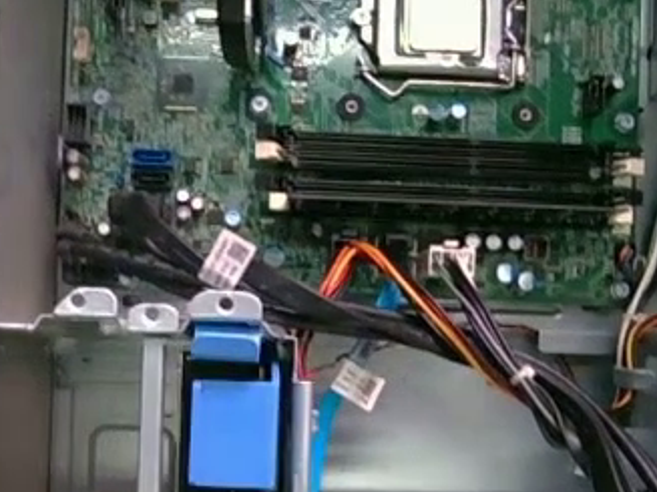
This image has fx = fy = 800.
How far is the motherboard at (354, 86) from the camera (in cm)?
34.4
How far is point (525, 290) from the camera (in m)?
0.33
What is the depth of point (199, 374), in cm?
19.6
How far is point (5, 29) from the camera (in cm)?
25.2
